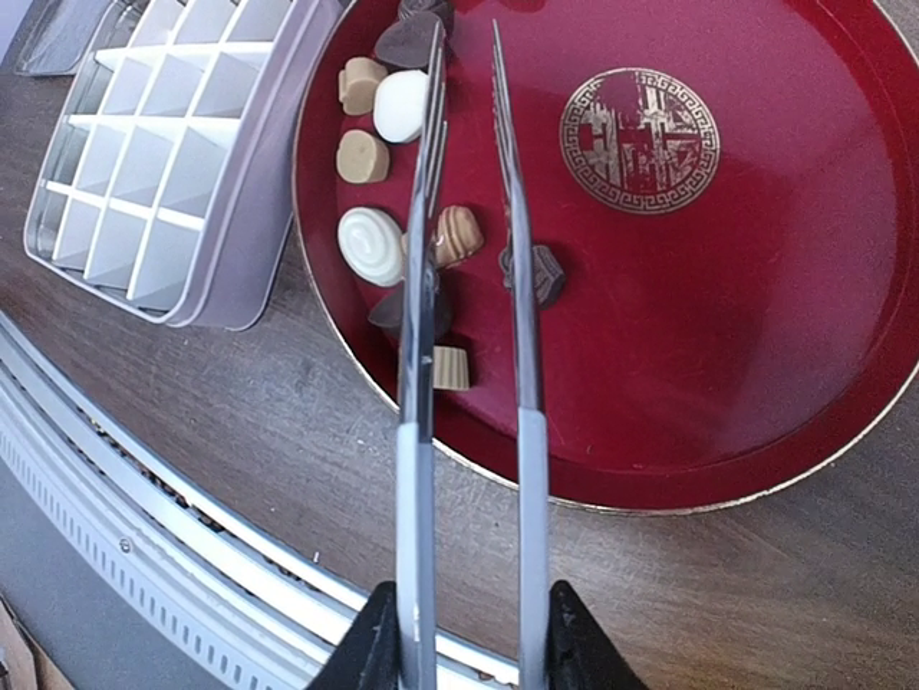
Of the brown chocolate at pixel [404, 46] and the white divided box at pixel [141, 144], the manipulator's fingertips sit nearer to the brown chocolate.
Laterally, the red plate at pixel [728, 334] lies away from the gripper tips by ten centimetres to the right.
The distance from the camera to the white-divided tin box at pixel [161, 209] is nineteen centimetres.
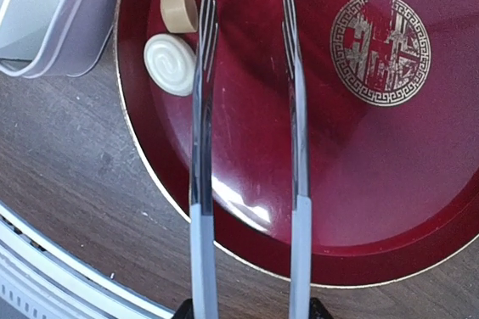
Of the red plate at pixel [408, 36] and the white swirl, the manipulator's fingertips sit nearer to the white swirl.
